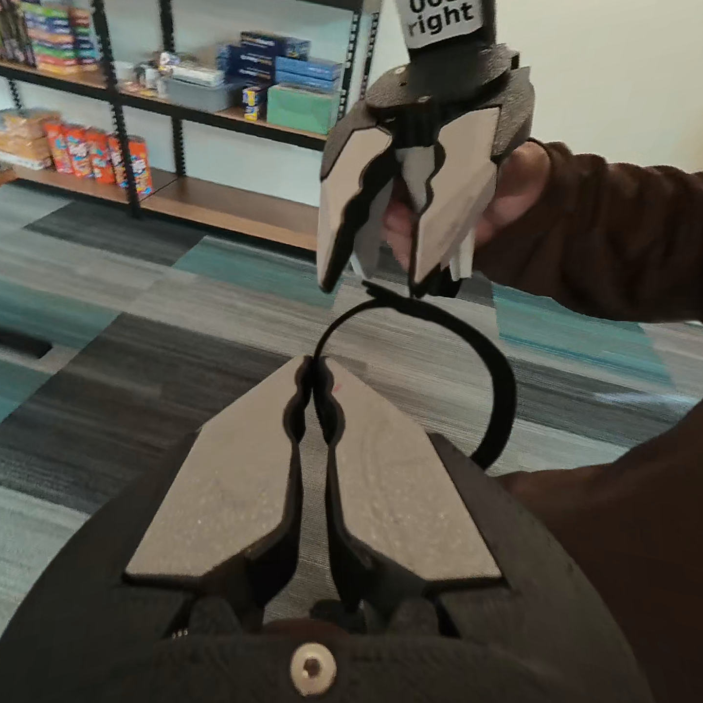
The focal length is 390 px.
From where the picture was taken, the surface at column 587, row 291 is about 1.1 feet away.
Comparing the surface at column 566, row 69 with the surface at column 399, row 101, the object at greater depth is the surface at column 566, row 69.
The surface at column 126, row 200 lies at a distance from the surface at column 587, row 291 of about 9.1 feet.
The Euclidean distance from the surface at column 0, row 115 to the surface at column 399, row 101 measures 11.0 feet.
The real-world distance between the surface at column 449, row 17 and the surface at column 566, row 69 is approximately 8.7 feet.
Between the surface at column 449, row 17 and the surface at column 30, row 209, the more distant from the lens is the surface at column 30, row 209.
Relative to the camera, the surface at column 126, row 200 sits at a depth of 8.0 feet.
